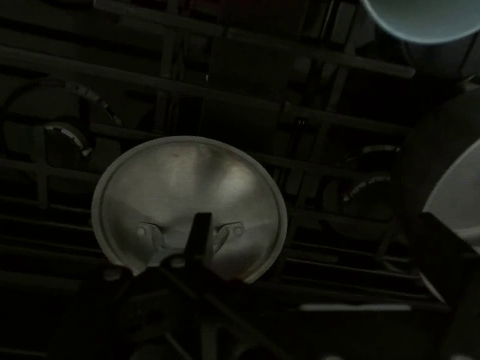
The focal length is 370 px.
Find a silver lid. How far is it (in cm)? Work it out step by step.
Location: (182, 176)
Edge pixels: (93, 200), (286, 214)
Size in pixels = sqrt((286 - 93)^2 + (214 - 200)^2) = 194 px
Physical size: about 19.1 cm
Distance = focal length * physical size / size in pixels = 370 * 19.1 / 194 = 36.4 cm
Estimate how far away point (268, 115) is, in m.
0.355
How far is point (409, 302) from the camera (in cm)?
44.5
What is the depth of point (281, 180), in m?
0.378
